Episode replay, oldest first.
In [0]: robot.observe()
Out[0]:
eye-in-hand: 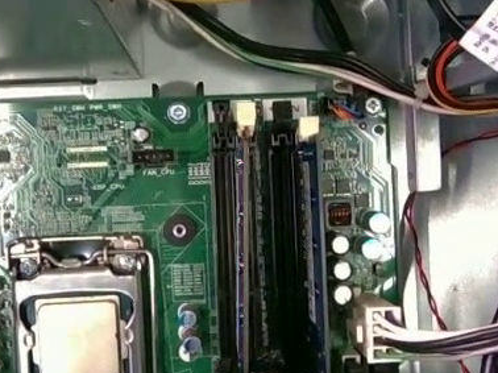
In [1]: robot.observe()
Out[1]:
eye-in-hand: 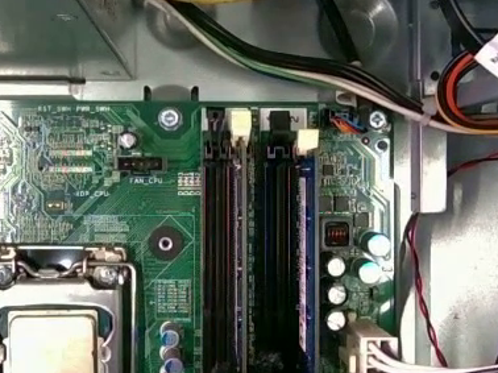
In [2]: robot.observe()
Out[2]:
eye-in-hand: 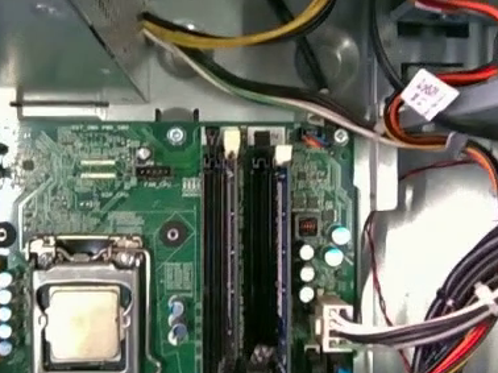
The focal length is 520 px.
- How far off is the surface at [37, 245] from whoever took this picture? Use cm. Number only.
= 22.0
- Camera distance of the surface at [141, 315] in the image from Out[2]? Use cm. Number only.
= 22.8
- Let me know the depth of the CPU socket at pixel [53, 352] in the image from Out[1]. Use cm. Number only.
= 17.3
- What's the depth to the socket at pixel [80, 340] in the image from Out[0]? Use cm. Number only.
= 18.5
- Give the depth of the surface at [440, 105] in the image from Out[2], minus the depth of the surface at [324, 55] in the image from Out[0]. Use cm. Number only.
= -3.0
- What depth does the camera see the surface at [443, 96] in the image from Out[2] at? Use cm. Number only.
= 16.1
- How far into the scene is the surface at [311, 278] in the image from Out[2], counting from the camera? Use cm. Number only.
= 22.5
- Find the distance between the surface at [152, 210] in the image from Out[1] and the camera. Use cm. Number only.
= 18.1
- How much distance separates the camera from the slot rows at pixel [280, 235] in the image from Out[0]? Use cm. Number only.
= 19.1
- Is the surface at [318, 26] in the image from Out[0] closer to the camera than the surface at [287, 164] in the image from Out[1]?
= Nope
